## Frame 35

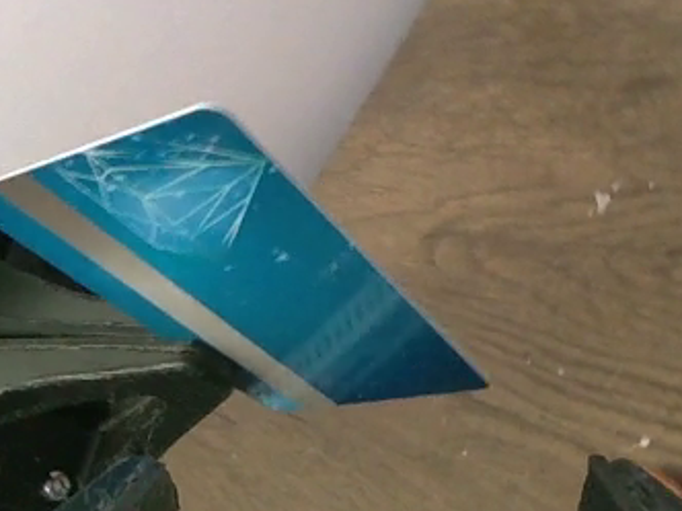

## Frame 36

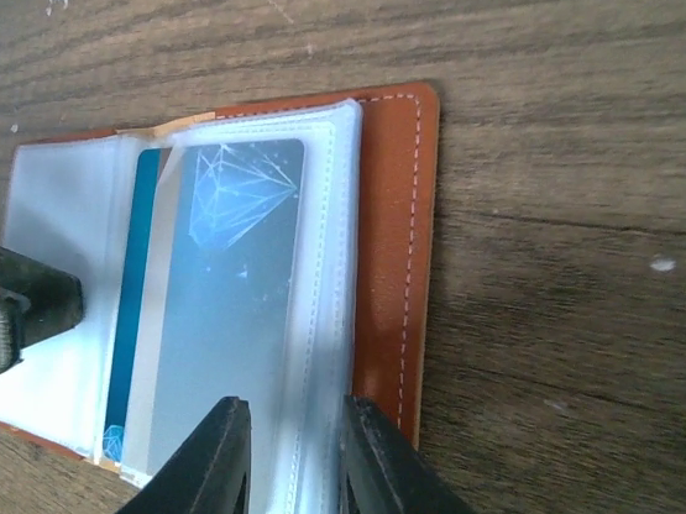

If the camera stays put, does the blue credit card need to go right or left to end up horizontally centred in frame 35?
Right
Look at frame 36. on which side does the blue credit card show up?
Left
